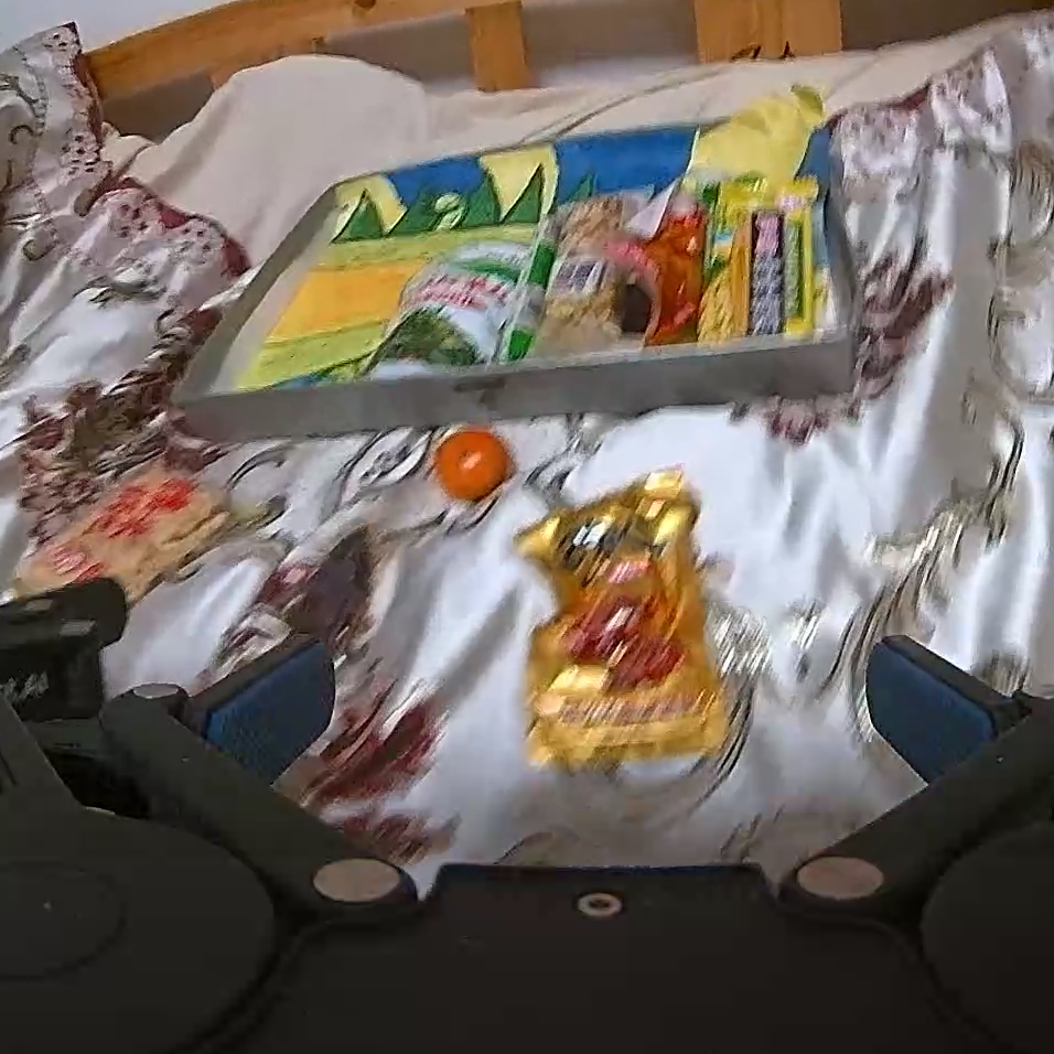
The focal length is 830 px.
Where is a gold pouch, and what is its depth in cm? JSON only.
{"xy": [625, 633], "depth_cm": 26.4}
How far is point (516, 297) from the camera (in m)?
0.431
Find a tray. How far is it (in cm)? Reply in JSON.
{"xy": [526, 390], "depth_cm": 37.2}
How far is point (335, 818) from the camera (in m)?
0.235
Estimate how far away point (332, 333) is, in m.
0.483
